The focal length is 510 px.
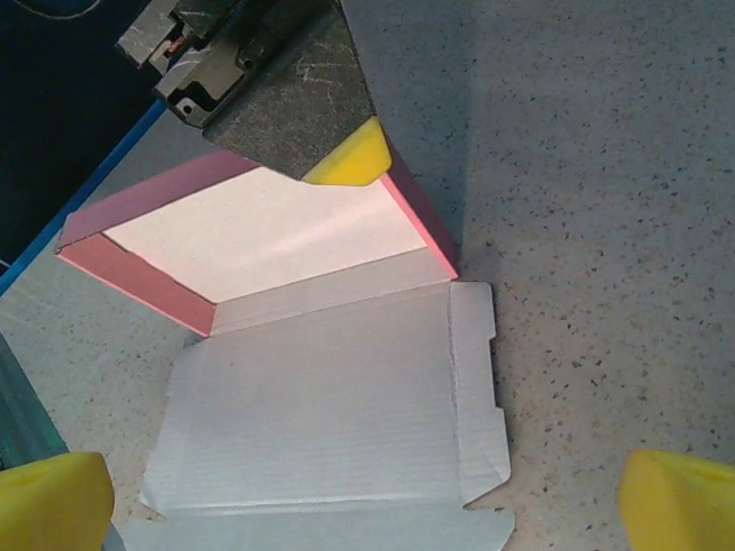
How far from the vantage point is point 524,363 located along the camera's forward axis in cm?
26.0

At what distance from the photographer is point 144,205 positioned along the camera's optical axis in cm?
26.7

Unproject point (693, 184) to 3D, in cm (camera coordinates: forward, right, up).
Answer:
(27.2, 17.2, 4.8)

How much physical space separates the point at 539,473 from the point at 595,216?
14.5cm

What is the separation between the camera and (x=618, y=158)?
303mm

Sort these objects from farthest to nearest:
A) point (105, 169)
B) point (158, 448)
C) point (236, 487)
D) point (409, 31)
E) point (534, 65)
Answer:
point (105, 169), point (409, 31), point (534, 65), point (158, 448), point (236, 487)

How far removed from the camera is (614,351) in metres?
0.244

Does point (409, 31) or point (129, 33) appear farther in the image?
point (409, 31)

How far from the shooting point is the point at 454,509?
237 mm

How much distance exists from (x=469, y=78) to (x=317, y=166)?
10.81 inches

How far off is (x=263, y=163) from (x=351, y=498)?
0.585 feet

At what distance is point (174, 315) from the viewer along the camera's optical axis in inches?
14.11

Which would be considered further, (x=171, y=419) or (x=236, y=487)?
(x=171, y=419)

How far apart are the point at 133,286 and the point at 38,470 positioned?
0.269 metres

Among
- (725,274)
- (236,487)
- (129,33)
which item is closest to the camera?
(129,33)

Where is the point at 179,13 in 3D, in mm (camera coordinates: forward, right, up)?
(156, -58, 80)

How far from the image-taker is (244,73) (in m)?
0.168

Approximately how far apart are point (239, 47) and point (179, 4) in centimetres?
2.1

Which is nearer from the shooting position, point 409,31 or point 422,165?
point 422,165

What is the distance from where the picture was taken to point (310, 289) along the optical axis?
0.362 meters

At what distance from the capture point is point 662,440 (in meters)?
0.214

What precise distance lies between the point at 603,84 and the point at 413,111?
0.143m

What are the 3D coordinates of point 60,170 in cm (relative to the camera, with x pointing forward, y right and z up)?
(68.2, -41.6, 14.3)
